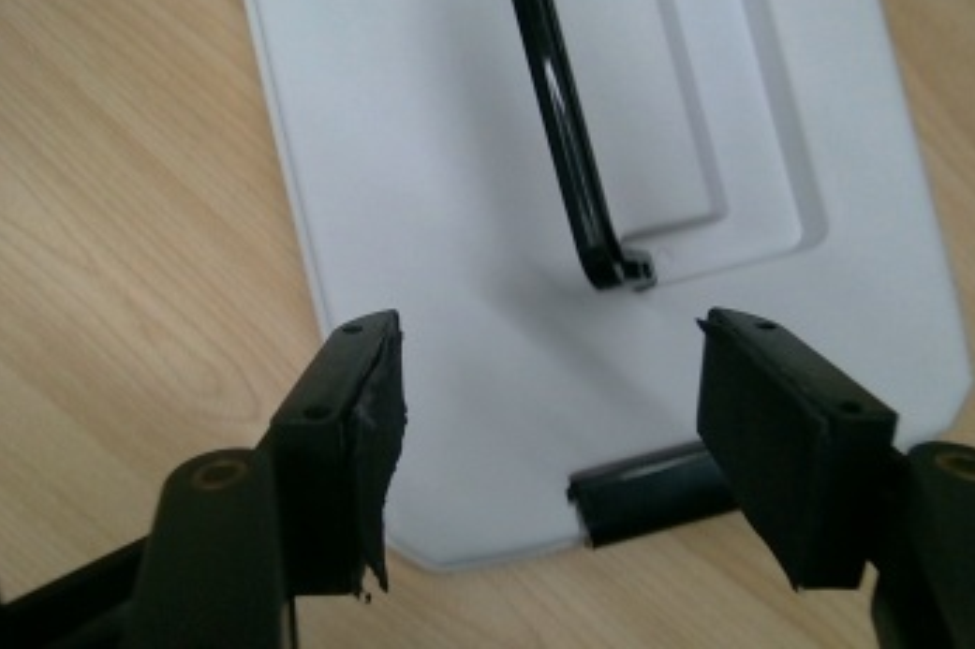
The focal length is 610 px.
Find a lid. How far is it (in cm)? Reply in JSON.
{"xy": [470, 186], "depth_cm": 19.2}
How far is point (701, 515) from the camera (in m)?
0.19
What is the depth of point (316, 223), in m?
0.19
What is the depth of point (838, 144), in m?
0.20
